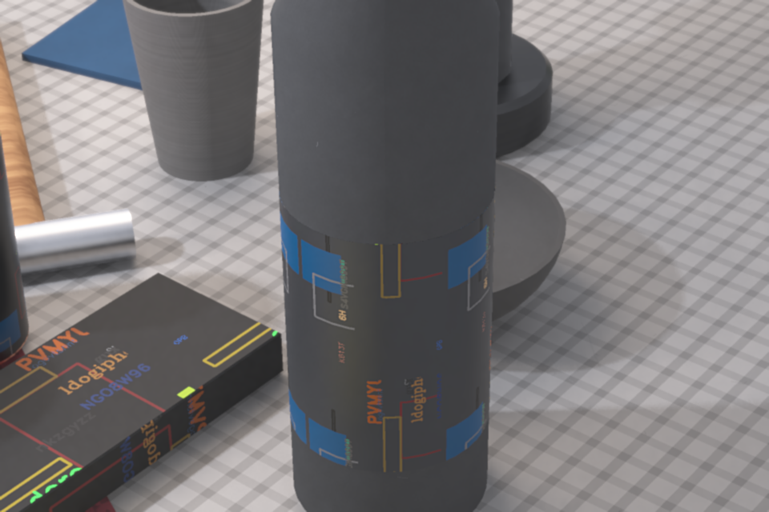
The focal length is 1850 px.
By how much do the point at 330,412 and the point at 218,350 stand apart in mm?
122

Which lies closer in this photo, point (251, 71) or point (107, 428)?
point (107, 428)

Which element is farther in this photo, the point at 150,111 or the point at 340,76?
the point at 150,111

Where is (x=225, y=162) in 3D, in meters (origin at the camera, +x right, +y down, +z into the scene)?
(-0.090, -0.053, 1.048)

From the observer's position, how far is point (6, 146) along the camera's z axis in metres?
1.037

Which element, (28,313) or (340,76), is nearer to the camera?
(340,76)

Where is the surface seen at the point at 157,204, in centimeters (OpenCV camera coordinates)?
(-12.7, -2.9, 103.3)

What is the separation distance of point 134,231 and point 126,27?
238 millimetres

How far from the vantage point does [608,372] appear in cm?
90.1

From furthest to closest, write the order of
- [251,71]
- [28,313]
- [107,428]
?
[251,71] → [28,313] → [107,428]

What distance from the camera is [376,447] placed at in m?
0.773

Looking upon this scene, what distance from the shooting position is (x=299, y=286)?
74.9cm

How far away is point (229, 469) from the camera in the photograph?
84.4 cm

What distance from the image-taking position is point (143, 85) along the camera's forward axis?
103.2 centimetres

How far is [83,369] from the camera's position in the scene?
2.842ft

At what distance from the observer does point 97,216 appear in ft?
3.191

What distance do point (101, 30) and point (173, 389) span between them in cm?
41.3

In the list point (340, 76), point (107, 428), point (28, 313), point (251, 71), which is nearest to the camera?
point (340, 76)

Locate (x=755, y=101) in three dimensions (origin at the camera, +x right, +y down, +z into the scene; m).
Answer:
(0.225, -0.094, 1.123)

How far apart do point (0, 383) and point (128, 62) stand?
35.4 centimetres

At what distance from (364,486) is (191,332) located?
0.147m

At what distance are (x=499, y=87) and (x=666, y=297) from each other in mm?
184

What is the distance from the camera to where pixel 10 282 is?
891mm
